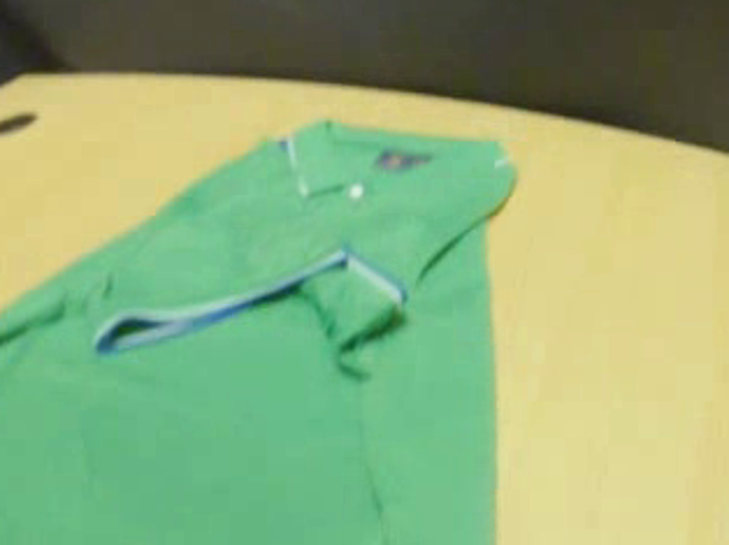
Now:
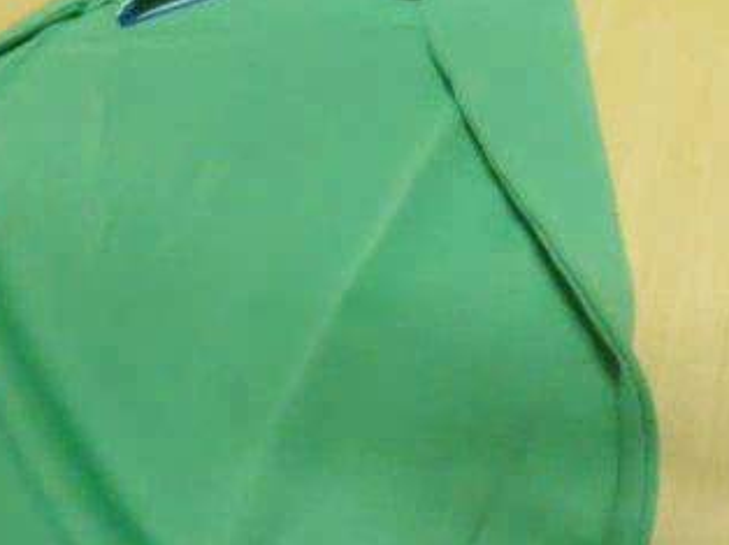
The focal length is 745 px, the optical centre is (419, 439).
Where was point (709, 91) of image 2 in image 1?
[596, 507]
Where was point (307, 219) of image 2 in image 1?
out of view
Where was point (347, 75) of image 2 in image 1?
[292, 474]
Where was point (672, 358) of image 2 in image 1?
out of view
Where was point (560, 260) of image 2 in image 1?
out of view
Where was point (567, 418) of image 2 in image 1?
out of view
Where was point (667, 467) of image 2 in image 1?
out of view
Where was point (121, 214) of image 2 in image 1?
out of view
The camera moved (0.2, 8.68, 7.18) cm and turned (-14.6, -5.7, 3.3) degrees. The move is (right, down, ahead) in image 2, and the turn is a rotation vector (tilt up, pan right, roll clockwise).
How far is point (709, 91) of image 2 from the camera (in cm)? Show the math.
Same point in image 1: (596, 507)
Lens distortion: too large to triangulate
Estimated depth: about 21.7 cm
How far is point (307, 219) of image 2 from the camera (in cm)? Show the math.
Same point in image 1: out of view, so can't triangulate
Estimated depth: about 20.3 cm
